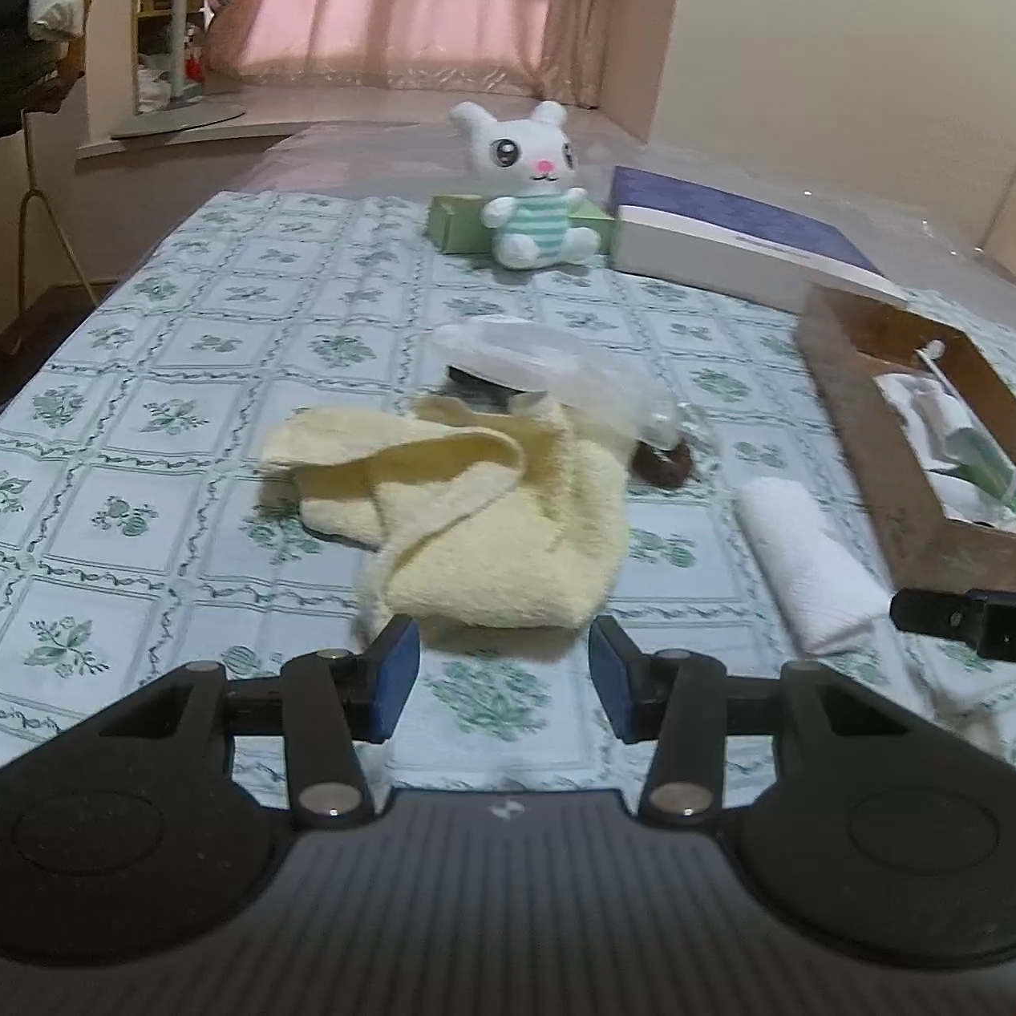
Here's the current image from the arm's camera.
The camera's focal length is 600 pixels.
is the pale yellow cloth at (489,518) narrow enough for a gripper opening of 29 centimeters? Yes or no?
yes
To reach the white plush bunny in this image, which way should the brown cardboard box at (930,554) go vertically?
up
Versus the white plush bunny, is the brown cardboard box at (930,554) further right or further left in the image?
right
Can you tell me if the brown cardboard box at (930,554) is right or left of the pale yellow cloth at (489,518) in this shot?
right
Within the camera frame, is the white plush bunny situated up or down from the pale yellow cloth at (489,518)?
up
If the white plush bunny were pushed to the brown cardboard box at (930,554), would it move closer to the viewer or farther from the viewer?
closer
Depth relative to the camera, the pale yellow cloth at (489,518) vs the white plush bunny: closer or farther?
closer
